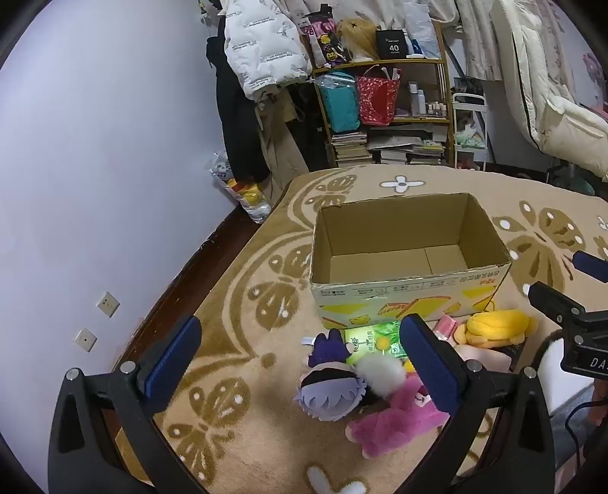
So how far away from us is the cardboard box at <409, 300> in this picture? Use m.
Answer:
Roughly 0.249 meters.
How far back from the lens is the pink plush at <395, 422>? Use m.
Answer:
It's 0.168 meters away.
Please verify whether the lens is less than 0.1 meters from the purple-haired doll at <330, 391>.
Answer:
no
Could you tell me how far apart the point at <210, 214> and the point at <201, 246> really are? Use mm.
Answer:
About 196 millimeters.
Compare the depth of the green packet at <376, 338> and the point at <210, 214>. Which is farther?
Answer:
The point at <210, 214>, I'd say.
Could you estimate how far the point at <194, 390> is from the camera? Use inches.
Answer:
Roughly 11.4 inches from the viewpoint.
